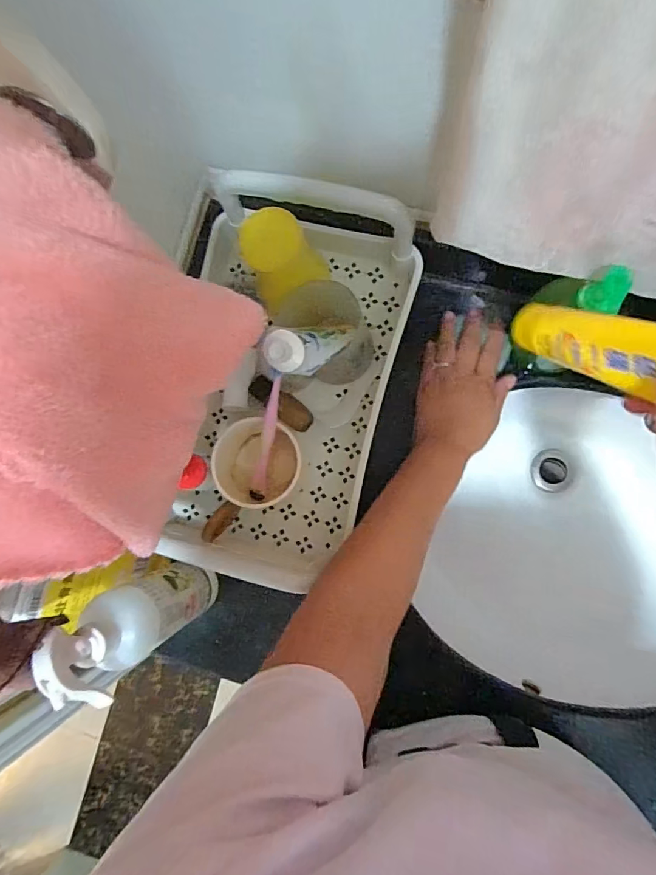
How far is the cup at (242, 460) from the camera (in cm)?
46.4
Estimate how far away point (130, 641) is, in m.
0.373
